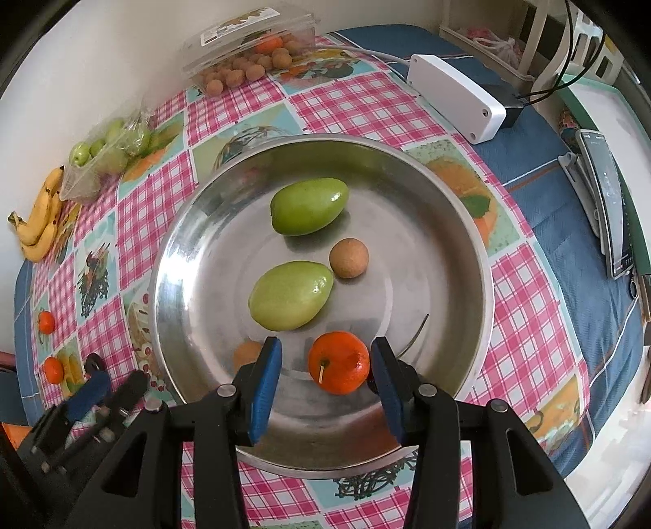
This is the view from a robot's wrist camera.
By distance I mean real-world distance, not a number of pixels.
Please compute the straight-line distance between point (324, 477) and point (330, 155). No need to be exact.
21 centimetres

Estimate how far from the lens point (510, 271) is. No need to be exact.
15 centimetres

Quick one: point (313, 275) nearer the lens than point (392, 198)? Return a boolean.
true

is point (258, 169) further away than 37 centimetres from cam
Return a boolean.
false

Tell me the distance from the viewpoint to point (330, 155). No need to be exact.
17 centimetres

What is the direct line distance between point (510, 271) and point (178, 380)? No need to be exact.
25 centimetres

Check whether point (324, 477) lies at a greater depth than point (178, 380). Return a boolean.
false

